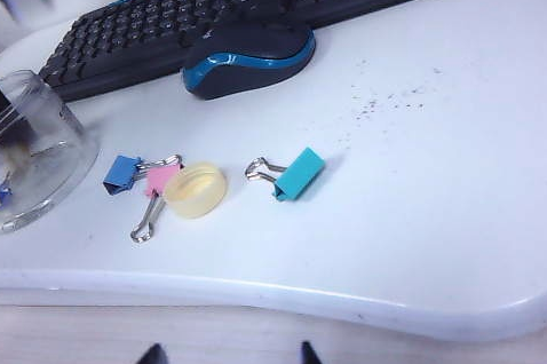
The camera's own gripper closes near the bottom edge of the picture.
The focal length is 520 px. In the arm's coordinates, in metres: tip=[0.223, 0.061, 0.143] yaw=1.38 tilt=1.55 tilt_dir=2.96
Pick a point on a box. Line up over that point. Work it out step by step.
Box: pixel (50, 155)
Spot straight below the gripper: below the picture
Gap right in the picture ≈ -0.201 m
Gap up in the picture ≈ 0.250 m
Picture right, in the arm's axes = (cos(yaw), sin(yaw)) = (cos(1.38), sin(1.38)) = (0.190, 0.982)
Picture up, in the arm's axes = (-sin(yaw), cos(yaw)) = (-0.982, 0.190)
Move = gap right · picture right + gap up · picture up = -0.201 · (0.190, 0.982) + 0.250 · (-0.982, 0.190) = (-0.284, -0.150) m
New position = tip + move = (0.223, 0.061) + (-0.284, -0.150) = (-0.061, -0.089) m
Distance to move = √((-0.284)² + (-0.150)²) = 0.321 m
Already lined up (within 0.02 m)? 0.321 ≥ 0.02, so no
